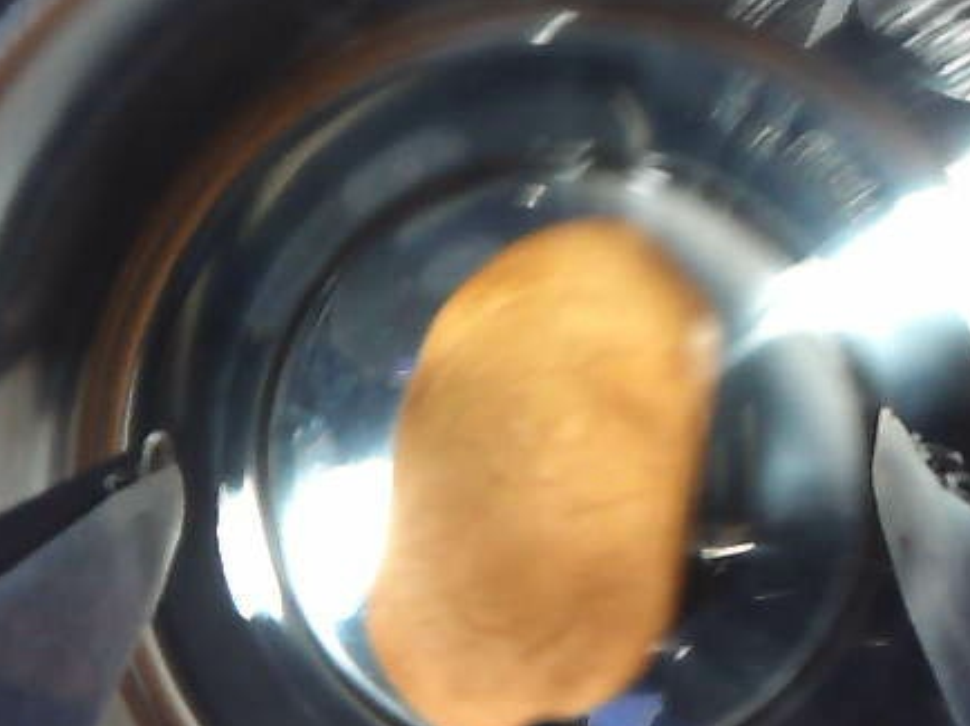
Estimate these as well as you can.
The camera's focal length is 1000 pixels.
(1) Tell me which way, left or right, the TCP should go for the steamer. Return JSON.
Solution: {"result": "right"}
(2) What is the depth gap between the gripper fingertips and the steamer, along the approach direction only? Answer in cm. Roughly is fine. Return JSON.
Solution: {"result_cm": 6}
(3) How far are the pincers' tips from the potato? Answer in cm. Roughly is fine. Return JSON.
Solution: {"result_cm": 3}
